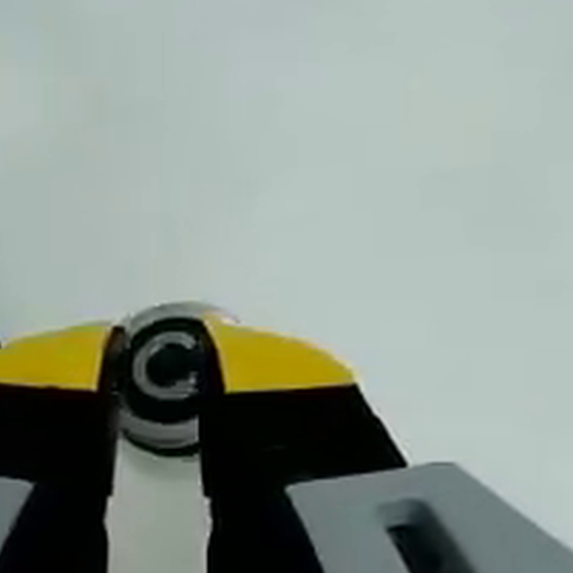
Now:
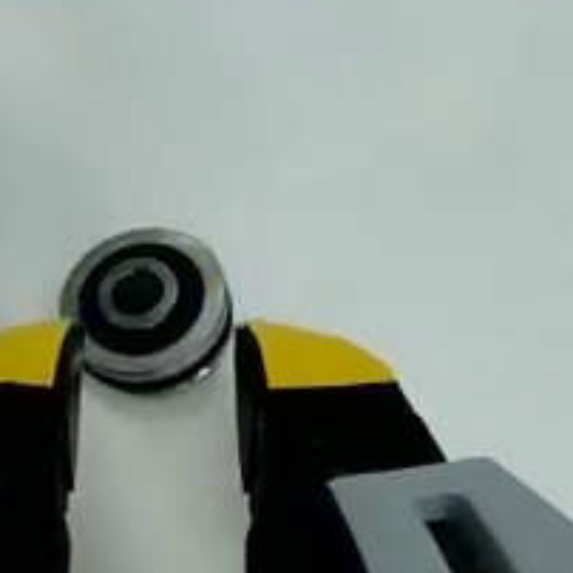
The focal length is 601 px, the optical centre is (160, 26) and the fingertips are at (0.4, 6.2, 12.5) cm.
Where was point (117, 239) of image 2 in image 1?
[145, 315]
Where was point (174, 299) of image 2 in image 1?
[197, 371]
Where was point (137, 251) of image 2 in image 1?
[167, 325]
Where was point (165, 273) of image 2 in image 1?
[191, 345]
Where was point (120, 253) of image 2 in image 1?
[151, 328]
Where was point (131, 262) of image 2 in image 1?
[163, 336]
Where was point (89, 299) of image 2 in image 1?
[124, 369]
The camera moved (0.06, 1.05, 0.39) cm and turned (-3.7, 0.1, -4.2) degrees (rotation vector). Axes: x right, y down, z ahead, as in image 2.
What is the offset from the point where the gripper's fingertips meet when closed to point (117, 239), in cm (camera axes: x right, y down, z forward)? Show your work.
Match in image 1: (145, 315)
Lens distortion: too large to triangulate
Estimated depth ~ 15.0 cm
Right of the camera ~ -1.1 cm
Down from the camera ~ 5.6 cm
From the fingertips = (right, down, depth) - fingertips = (-1.1, 5.6, 15.0) - (0.4, 6.2, 12.5) = (-1.5, -0.6, 2.5) cm
Between the fingers? no
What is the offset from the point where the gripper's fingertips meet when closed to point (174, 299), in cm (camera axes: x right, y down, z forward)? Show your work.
Match in image 1: (197, 371)
Lens distortion: too large to triangulate
Estimated depth ~ 13.2 cm
Right of the camera ~ 0.3 cm
Down from the camera ~ 6.5 cm
From the fingertips = (right, down, depth) - fingertips = (0.3, 6.5, 13.2) - (0.4, 6.2, 12.5) = (-0.1, 0.3, 0.7) cm
Between the fingers? maybe
